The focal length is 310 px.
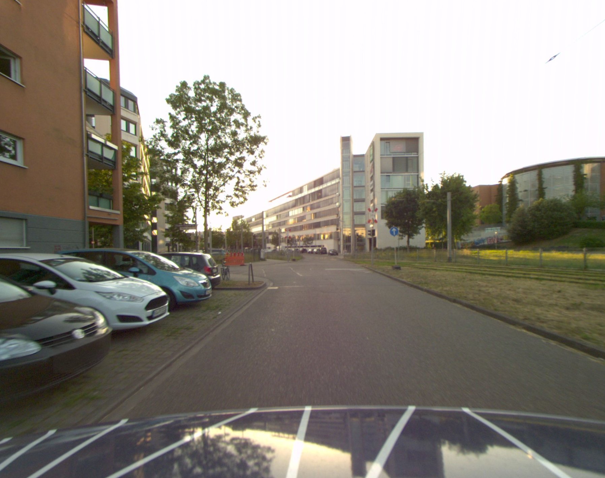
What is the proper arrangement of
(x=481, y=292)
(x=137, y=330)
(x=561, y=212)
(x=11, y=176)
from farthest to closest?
(x=561, y=212)
(x=11, y=176)
(x=481, y=292)
(x=137, y=330)

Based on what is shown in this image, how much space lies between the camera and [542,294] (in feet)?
29.0

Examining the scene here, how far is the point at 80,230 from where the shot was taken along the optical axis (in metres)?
13.4

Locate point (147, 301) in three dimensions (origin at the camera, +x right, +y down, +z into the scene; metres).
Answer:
(-2.82, 1.15, 5.62)

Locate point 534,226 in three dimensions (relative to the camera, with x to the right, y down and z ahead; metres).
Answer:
(51.01, -2.60, 65.93)

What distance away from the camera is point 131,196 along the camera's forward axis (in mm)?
20041

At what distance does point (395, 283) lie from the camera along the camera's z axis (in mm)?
14225

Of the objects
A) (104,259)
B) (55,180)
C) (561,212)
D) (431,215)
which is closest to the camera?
(104,259)

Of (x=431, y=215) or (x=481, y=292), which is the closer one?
(x=481, y=292)

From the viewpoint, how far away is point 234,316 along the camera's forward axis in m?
7.86

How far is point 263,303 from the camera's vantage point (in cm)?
973

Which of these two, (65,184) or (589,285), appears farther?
(65,184)

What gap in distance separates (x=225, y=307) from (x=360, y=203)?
240 ft

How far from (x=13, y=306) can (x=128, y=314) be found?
1.51 m

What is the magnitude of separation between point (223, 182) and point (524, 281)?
12890 mm

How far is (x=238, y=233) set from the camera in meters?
38.4

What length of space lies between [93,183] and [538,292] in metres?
23.3

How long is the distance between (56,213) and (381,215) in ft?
184

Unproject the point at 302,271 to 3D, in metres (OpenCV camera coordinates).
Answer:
(0.09, 2.37, 21.74)

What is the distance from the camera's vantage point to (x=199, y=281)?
8296 mm

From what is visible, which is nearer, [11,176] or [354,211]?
[11,176]

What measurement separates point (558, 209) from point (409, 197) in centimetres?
4030

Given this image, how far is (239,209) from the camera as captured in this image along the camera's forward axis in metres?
15.8
